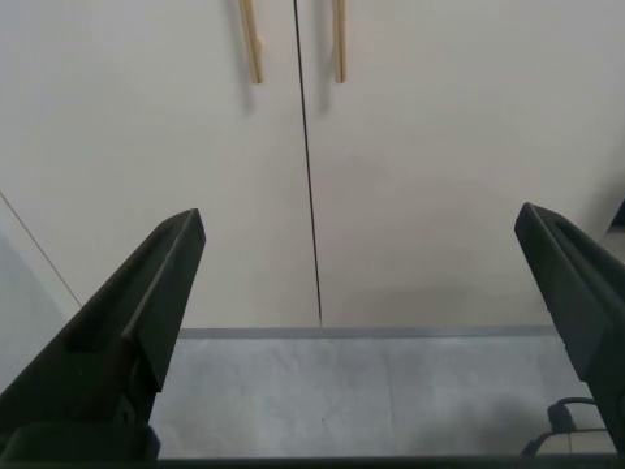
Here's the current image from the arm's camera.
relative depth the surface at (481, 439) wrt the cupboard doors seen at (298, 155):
6.3 in
